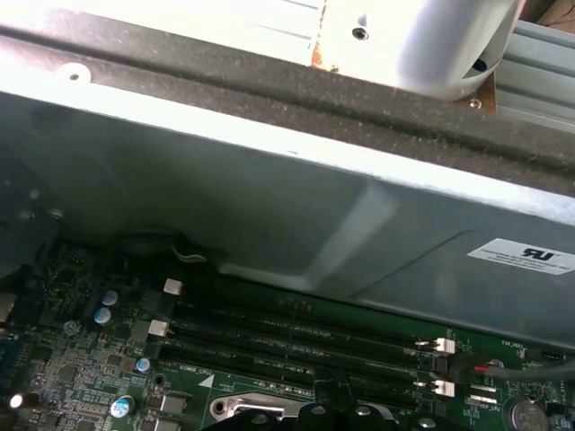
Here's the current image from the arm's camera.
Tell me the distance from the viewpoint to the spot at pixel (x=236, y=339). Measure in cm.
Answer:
around 18.3 cm
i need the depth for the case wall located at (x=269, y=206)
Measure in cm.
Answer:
around 11.3 cm
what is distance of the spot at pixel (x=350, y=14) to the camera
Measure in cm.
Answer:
around 28.9 cm
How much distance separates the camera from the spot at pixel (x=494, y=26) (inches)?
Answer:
around 9.1 in
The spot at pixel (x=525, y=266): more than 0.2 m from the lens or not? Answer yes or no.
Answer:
no
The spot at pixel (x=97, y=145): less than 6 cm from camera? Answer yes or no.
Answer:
no
